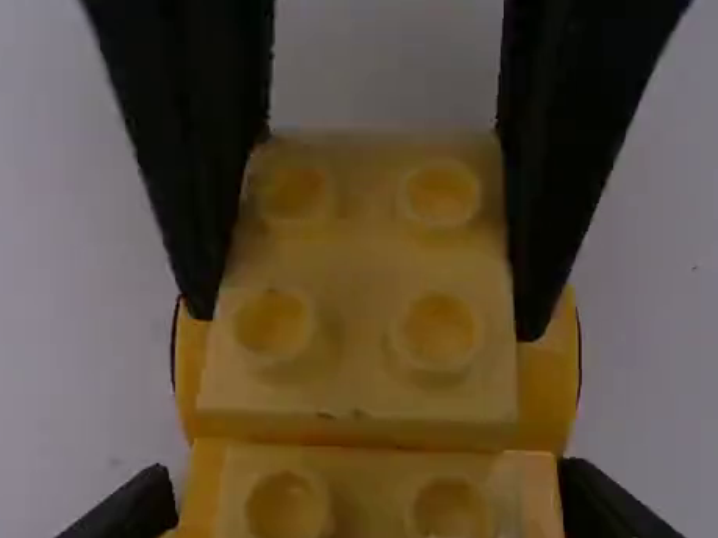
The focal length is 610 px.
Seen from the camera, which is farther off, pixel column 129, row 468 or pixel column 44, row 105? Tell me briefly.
Pixel column 44, row 105.
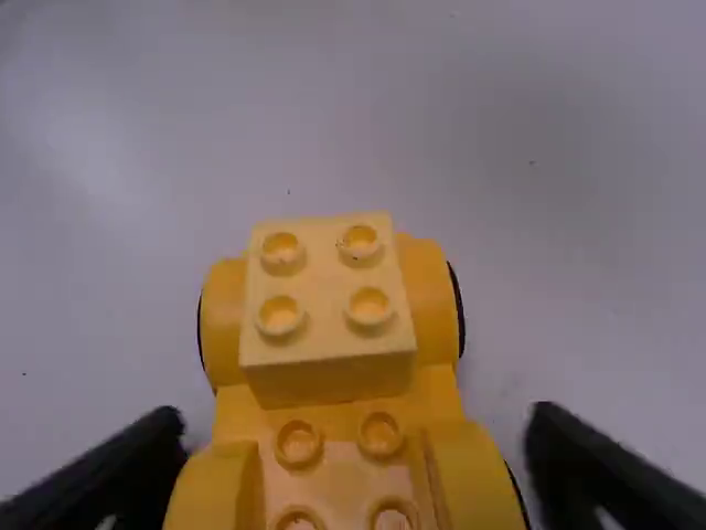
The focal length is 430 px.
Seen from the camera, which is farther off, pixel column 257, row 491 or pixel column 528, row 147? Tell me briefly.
Pixel column 528, row 147.
